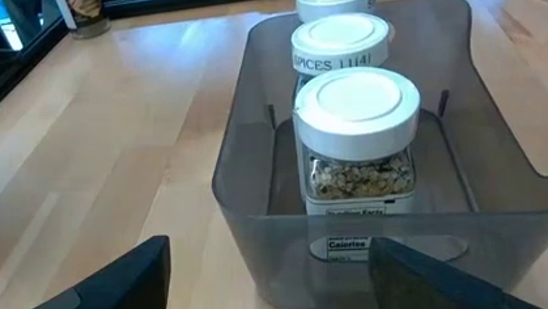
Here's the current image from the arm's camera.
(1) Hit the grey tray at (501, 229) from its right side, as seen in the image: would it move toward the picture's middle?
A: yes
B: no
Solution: A
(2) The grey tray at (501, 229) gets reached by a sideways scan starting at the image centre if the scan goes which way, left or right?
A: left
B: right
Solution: B
